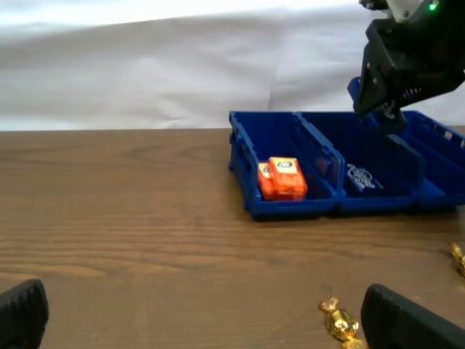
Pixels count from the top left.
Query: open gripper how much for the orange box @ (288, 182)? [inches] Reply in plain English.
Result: Maybe 1.5 inches.
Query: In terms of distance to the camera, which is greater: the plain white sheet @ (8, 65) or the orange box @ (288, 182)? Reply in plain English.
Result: The farther one is the plain white sheet.
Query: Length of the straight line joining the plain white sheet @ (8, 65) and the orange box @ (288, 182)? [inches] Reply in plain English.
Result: They're about 18.9 inches apart.
